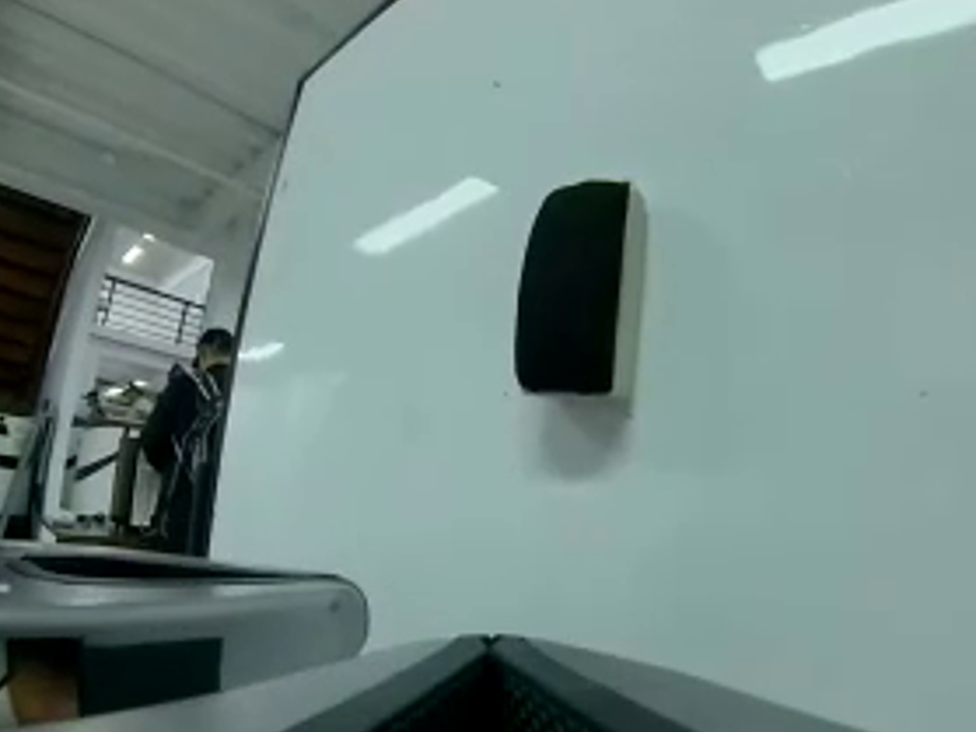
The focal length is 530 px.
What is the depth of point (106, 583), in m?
0.090
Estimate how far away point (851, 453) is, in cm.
18.0
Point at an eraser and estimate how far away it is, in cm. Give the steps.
Pixel: (575, 285)
Edges: (518, 283), (640, 293)
Size in pixels = sqrt((640 - 518)**2 + (293 - 283)**2) = 122 px
Actual size ~ 5.8 cm
Distance from the camera = focal length * actual size / size in pixels = 530 * 5.8 / 122 = 25.2 cm
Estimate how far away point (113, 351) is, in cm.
286.8
